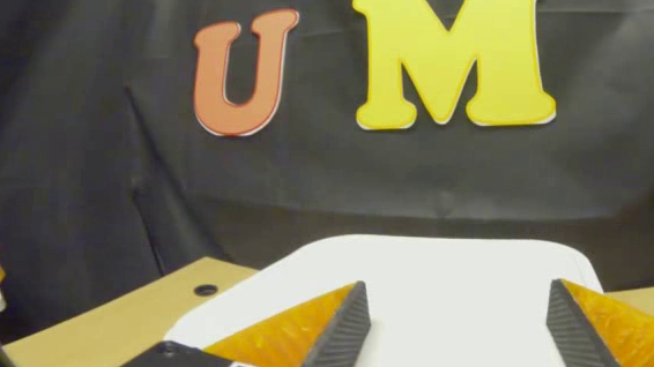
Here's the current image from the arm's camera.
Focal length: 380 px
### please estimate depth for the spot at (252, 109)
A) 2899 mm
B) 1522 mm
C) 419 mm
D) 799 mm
D

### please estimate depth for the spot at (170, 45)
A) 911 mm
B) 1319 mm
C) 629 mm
A

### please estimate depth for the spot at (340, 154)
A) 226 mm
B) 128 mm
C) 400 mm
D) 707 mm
D

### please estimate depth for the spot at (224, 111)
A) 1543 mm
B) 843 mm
B

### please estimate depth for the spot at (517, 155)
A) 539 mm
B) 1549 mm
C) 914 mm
A

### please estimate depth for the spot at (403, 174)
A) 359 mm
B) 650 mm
B

